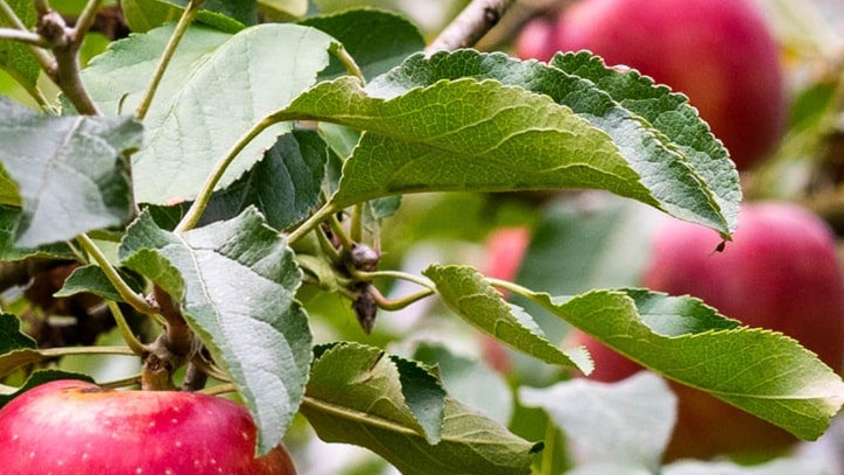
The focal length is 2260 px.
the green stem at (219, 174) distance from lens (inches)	17.8
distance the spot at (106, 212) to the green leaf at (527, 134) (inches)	3.4
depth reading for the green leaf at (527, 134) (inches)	16.6
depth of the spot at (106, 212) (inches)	15.2
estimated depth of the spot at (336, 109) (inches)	17.0
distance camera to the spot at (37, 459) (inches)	17.6
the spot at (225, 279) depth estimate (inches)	16.2
